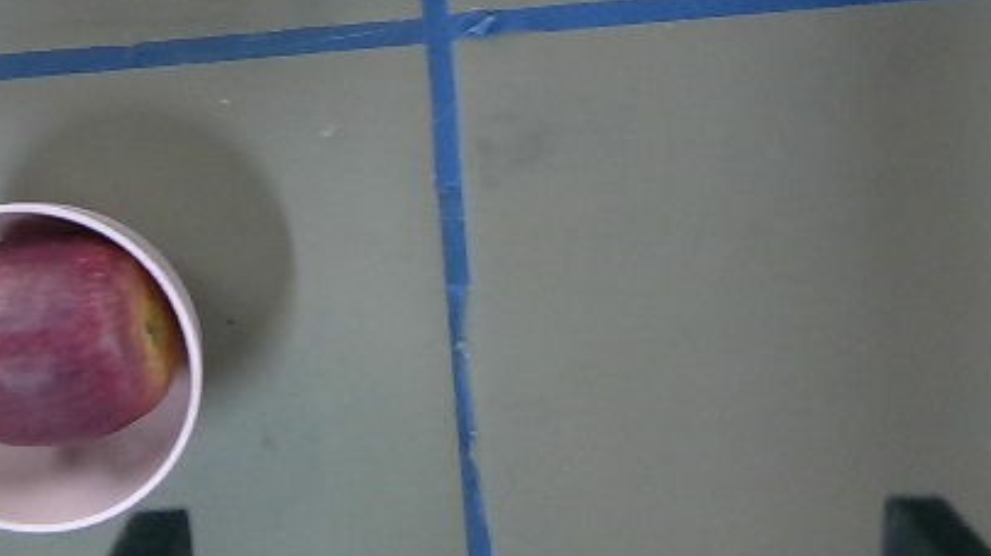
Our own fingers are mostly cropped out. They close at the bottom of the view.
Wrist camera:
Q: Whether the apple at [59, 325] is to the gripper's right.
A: No.
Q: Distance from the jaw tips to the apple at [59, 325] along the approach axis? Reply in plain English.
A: The axial distance from the jaws to the apple at [59, 325] is 22.3 centimeters.
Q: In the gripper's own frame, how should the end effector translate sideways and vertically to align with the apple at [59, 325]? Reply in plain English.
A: In gripper coordinates, pointing the fingers straight at the apple at [59, 325] calls for a shift of 14.6 centimeters left and 3.5 centimeters down.
